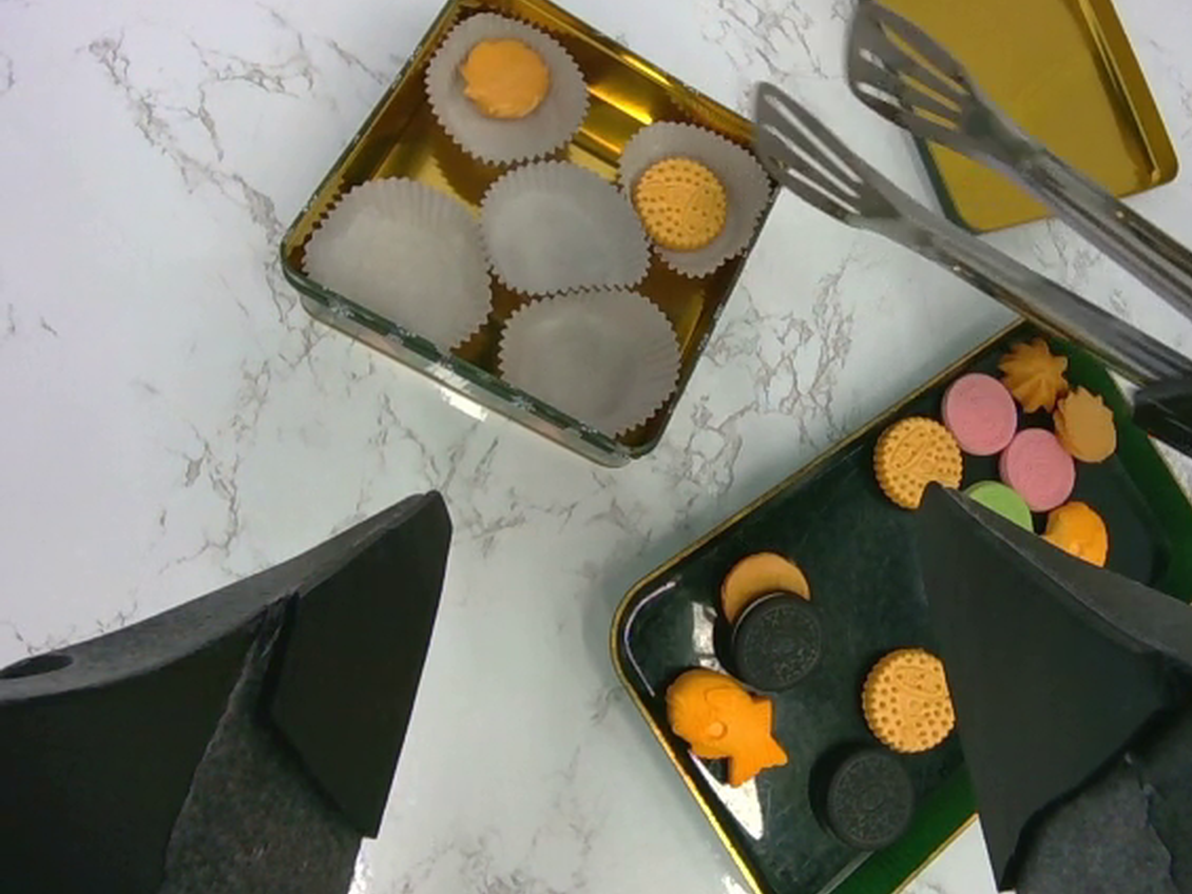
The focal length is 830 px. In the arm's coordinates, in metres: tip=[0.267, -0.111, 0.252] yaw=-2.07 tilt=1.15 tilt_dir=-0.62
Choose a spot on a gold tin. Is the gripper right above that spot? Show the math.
Gold tin: pixel (401, 140)
Where the gripper would land: (542, 576)
Gap right in the picture ≈ -0.075 m
Gap up in the picture ≈ 0.194 m
Picture right, in the arm's axes = (cos(yaw), sin(yaw)) = (cos(-2.07), sin(-2.07)) = (-0.479, -0.878)
Picture up, in the arm's axes = (-sin(yaw), cos(yaw)) = (0.878, -0.479)
Move = gap right · picture right + gap up · picture up = -0.075 · (-0.479, -0.878) + 0.194 · (0.878, -0.479) = (0.206, -0.027) m
Target = tip + move = (0.267, -0.111) + (0.206, -0.027) = (0.473, -0.138) m
Distance to move = √(0.206² + (-0.027)²) = 0.208 m
Lined up (within 0.02 m)? 0.208 ≥ 0.02, so no
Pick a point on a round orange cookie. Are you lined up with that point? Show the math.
Round orange cookie: pixel (908, 701)
Where the gripper would land: (542, 576)
Gap right in the picture ≈ 0.175 m
Gap up in the picture ≈ -0.057 m
Picture right, in the arm's axes = (cos(yaw), sin(yaw)) = (cos(-2.07), sin(-2.07)) = (-0.479, -0.878)
Picture up, in the arm's axes = (-sin(yaw), cos(yaw)) = (0.878, -0.479)
Move = gap right · picture right + gap up · picture up = 0.175 · (-0.479, -0.878) + (-0.057) · (0.878, -0.479) = (-0.134, -0.126) m
Target = tip + move = (0.267, -0.111) + (-0.134, -0.126) = (0.133, -0.237) m
Distance to move = √((-0.134)² + (-0.126)²) = 0.184 m
Lined up (within 0.02 m)? 0.184 ≥ 0.02, so no
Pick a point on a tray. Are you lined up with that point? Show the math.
Tray: pixel (828, 519)
Where the gripper would land: (542, 576)
Gap right in the picture ≈ 0.140 m
Gap up in the picture ≈ 0.030 m
Picture right, in the arm's axes = (cos(yaw), sin(yaw)) = (cos(-2.07), sin(-2.07)) = (-0.479, -0.878)
Picture up, in the arm's axes = (-sin(yaw), cos(yaw)) = (0.878, -0.479)
Move = gap right · picture right + gap up · picture up = 0.140 · (-0.479, -0.878) + 0.030 · (0.878, -0.479) = (-0.041, -0.137) m
Target = tip + move = (0.267, -0.111) + (-0.041, -0.137) = (0.226, -0.248) m
Distance to move = √((-0.041)² + (-0.137)²) = 0.143 m
Lined up (within 0.02 m)? 0.143 ≥ 0.02, so no
